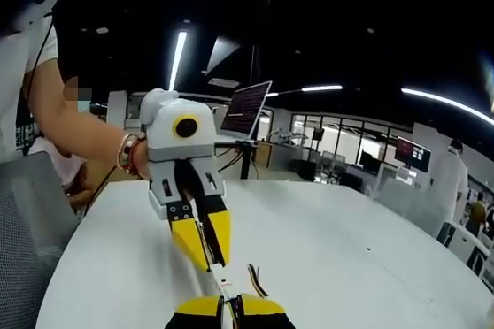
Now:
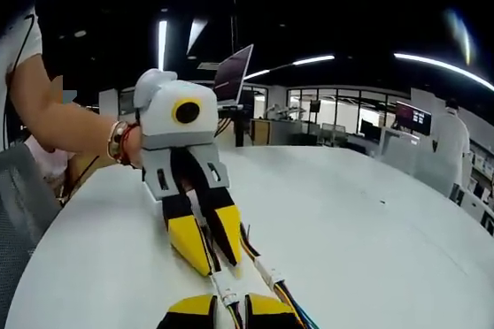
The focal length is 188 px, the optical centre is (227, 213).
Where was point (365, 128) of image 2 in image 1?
[364, 160]
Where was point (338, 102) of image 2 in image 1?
[341, 131]
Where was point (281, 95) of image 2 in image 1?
[286, 118]
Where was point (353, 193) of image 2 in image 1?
[343, 237]
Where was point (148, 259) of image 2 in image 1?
[178, 288]
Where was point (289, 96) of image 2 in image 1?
[293, 121]
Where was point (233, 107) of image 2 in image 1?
[245, 142]
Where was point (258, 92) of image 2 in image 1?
[264, 113]
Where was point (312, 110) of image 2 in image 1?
[314, 138]
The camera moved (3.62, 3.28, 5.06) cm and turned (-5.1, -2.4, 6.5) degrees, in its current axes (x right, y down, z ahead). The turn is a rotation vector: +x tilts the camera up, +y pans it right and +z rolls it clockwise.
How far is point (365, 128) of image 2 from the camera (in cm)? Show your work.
Match in image 1: (364, 160)
Lens distortion: too large to triangulate
Estimated depth ~ 342.1 cm
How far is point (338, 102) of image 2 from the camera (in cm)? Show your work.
Match in image 1: (341, 131)
Lens distortion: too large to triangulate
Estimated depth ~ 428.8 cm
